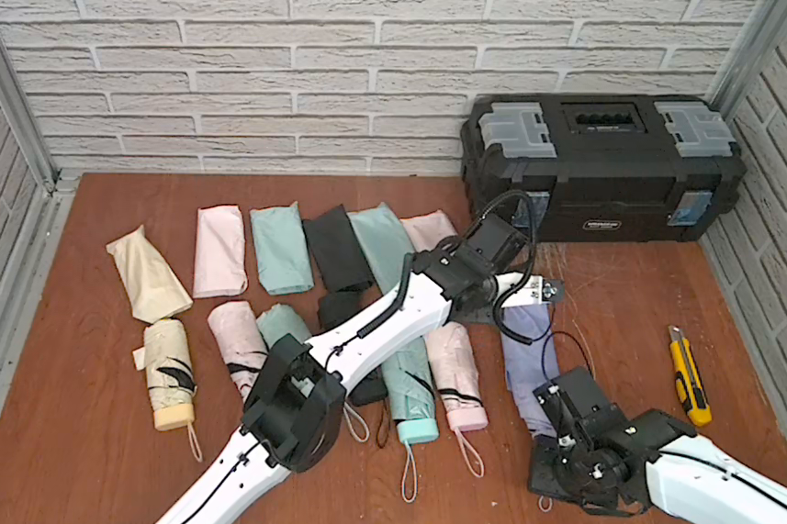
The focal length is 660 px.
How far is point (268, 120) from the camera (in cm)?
118.1
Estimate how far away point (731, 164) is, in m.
1.02
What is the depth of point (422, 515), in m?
0.86
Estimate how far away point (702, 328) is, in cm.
103.7
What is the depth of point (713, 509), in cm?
54.4
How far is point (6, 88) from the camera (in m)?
1.09
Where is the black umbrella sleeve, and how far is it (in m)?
(338, 257), 1.098 m
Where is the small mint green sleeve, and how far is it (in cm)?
(388, 245), 112.1 cm
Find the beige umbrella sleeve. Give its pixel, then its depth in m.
(152, 289), 1.040 m
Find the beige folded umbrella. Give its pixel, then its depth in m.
(163, 358), 0.947 m
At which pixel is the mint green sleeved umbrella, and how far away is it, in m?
(279, 243), 1.117 m
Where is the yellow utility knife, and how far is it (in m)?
(688, 381), 0.956 m
